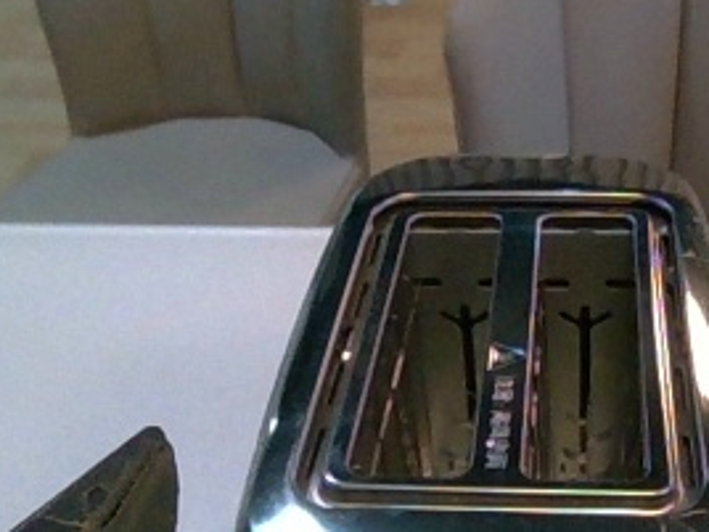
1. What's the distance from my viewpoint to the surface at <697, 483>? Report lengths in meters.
0.299 m
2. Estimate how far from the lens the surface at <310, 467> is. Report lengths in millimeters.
325 mm
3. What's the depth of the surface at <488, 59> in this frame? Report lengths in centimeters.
105.2 cm
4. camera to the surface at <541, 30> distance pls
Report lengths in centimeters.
108.4 cm
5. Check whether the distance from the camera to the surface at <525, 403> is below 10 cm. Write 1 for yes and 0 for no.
0
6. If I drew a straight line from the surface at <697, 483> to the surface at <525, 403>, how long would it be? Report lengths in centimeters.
6.1 cm
